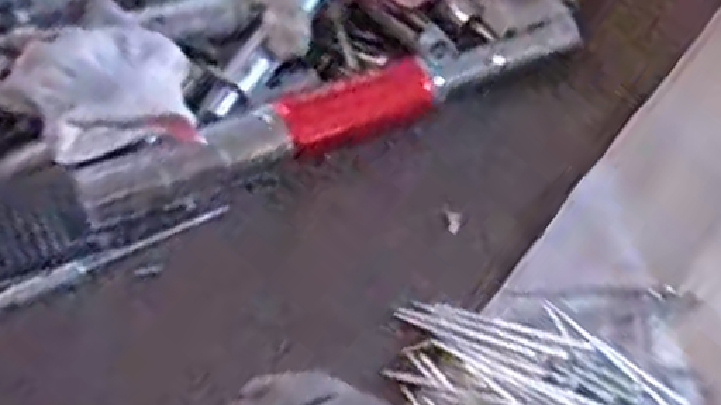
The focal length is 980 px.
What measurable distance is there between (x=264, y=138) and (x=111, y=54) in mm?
90

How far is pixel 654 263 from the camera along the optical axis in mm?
494

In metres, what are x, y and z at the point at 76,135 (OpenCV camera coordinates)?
(-0.143, -0.035, 0.523)

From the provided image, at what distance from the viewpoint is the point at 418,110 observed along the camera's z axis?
22.23 inches

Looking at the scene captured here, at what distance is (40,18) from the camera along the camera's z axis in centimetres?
59.1

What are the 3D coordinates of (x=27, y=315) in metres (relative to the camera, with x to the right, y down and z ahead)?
(-0.162, 0.055, 0.515)

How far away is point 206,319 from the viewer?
53.0cm

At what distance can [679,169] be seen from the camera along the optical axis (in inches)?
20.51

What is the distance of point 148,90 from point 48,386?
0.156 meters

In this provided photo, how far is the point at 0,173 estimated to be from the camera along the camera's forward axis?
539 mm

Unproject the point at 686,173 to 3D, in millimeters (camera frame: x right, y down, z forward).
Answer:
(177, -15, 518)

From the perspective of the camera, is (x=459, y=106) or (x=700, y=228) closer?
(x=700, y=228)

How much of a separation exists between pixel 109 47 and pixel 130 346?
15.7 cm

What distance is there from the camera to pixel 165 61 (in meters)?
0.537

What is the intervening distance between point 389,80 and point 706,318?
217 mm

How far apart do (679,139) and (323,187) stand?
0.656 ft

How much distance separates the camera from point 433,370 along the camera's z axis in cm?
47.0

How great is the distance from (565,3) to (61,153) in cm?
30.2

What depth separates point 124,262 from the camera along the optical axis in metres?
0.529
